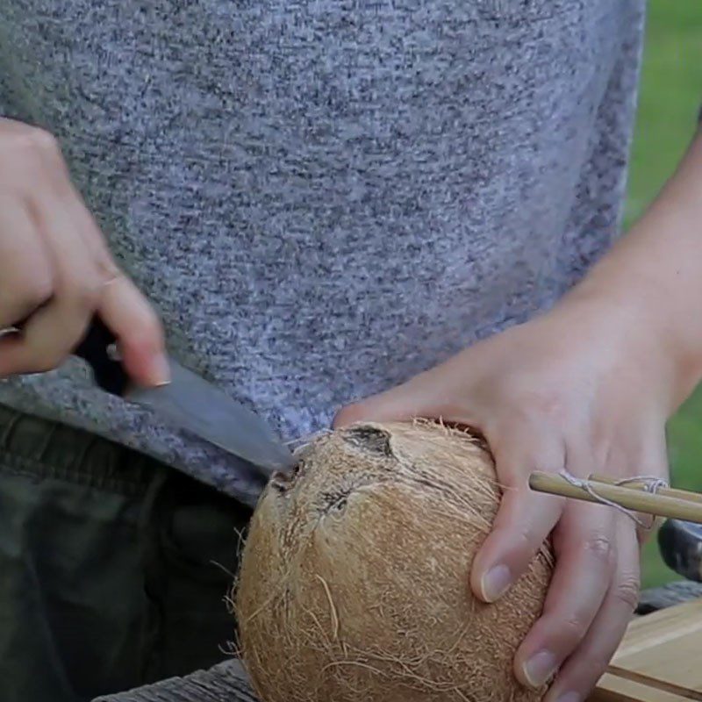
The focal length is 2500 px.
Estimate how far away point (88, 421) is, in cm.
113.5
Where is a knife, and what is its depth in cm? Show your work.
Location: (189, 404)
Edge pixels: (80, 343), (294, 464)
Apparent size = √((294 - 80)² + (464 - 343)²) = 246 px
True size ≈ 9.8 cm
Distance from the camera = focal length × true size / apparent size = 2500 × 9.8 / 246 = 99.6 cm
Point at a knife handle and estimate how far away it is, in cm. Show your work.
Location: (103, 358)
Edge pixels: (90, 322), (119, 396)
Apparent size = √((119 - 90)² + (396 - 322)²) = 79 px
True size ≈ 3.0 cm
Distance from the camera = focal length × true size / apparent size = 2500 × 3.0 / 79 = 94.9 cm
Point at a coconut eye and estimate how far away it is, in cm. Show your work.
Location: (369, 440)
Edge pixels: (346, 432), (391, 448)
Apparent size = √((391 - 346)² + (448 - 432)²) = 48 px
True size ≈ 2.0 cm
Distance from the camera = focal length × true size / apparent size = 2500 × 2.0 / 48 = 104.2 cm
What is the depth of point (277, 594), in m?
0.98
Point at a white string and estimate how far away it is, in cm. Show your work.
Location: (648, 487)
Edge pixels: (560, 474), (667, 487)
Apparent size = √((667 - 560)² + (487 - 474)²) = 108 px
True size ≈ 4.1 cm
Distance from the camera = focal length × true size / apparent size = 2500 × 4.1 / 108 = 94.9 cm
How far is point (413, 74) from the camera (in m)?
1.13
